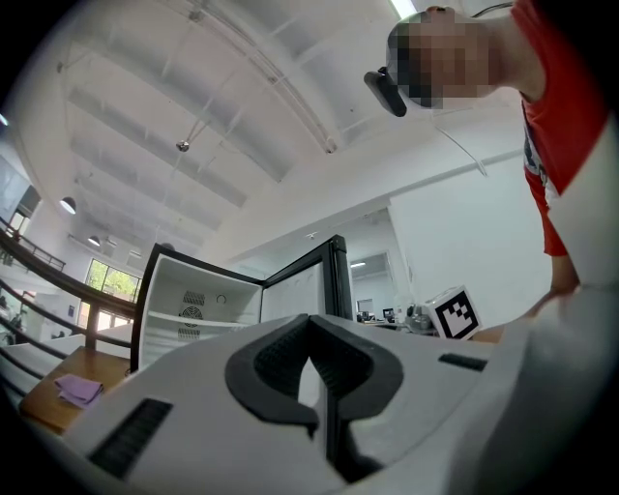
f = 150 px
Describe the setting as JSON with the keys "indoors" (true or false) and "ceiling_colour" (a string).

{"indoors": true, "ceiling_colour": "white"}

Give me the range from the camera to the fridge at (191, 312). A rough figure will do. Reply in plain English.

It's roughly 0.5 m from the lens.

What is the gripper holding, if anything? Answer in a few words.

Nothing

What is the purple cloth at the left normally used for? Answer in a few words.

Wiping or cleaning surfaces

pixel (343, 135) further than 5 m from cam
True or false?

false

